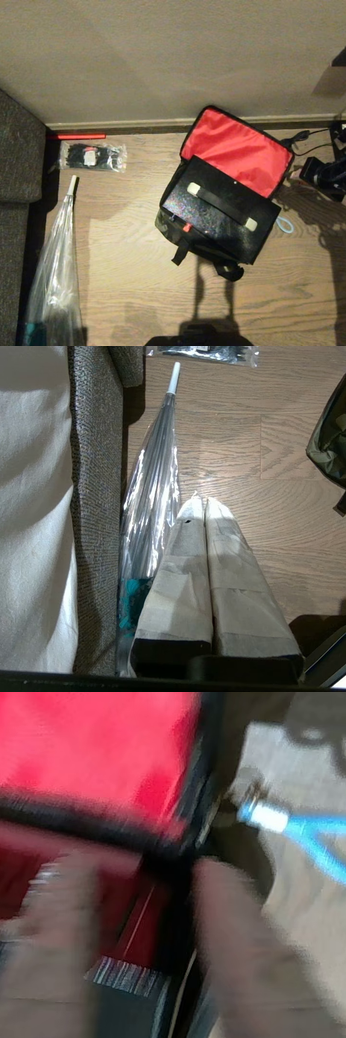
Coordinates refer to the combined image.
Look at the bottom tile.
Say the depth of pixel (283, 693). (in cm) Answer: Around 27.8 centimetres.
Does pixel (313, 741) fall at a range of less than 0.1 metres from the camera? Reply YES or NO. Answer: NO
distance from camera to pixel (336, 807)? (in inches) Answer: 12.1 inches.
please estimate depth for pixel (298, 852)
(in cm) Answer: Roughly 32.8 centimetres.
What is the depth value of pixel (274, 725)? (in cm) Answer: 28.8 centimetres, roughly.
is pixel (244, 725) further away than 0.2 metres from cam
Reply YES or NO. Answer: YES
